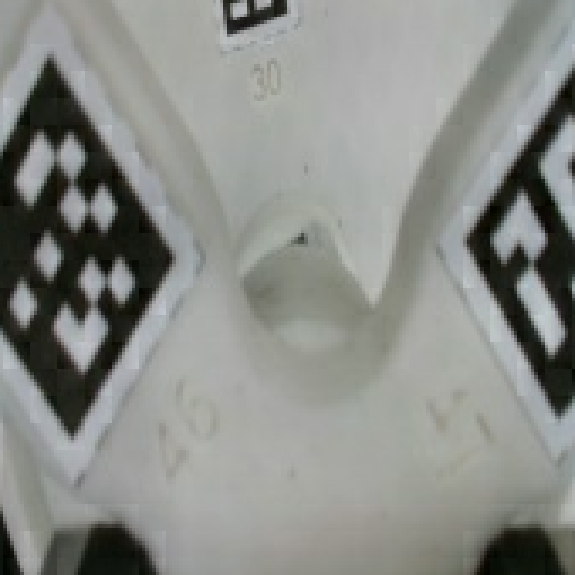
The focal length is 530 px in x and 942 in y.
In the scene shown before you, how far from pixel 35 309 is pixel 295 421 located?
0.111 feet

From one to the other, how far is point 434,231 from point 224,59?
0.372ft

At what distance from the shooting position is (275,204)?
0.169 m

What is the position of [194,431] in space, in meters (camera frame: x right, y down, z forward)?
(-0.011, 0.009, 0.062)

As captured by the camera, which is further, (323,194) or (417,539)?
(323,194)

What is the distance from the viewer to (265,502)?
6.9cm

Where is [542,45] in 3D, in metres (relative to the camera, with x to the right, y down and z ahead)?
(0.030, -0.016, 0.064)

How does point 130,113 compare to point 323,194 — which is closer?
point 130,113

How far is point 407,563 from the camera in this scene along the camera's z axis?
73 mm

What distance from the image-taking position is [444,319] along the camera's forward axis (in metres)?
0.068

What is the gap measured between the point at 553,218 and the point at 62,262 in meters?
0.061

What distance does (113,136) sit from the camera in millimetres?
64

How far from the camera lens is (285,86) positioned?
0.553ft

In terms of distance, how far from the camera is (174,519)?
0.061 meters

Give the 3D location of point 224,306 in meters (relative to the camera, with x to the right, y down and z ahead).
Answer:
(-0.007, 0.001, 0.060)

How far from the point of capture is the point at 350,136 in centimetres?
17.1

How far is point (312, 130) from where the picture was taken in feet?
0.559

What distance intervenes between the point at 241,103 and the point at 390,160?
0.049 m

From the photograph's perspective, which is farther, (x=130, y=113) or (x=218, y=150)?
(x=218, y=150)

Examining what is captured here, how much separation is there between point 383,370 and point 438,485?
0.012 m
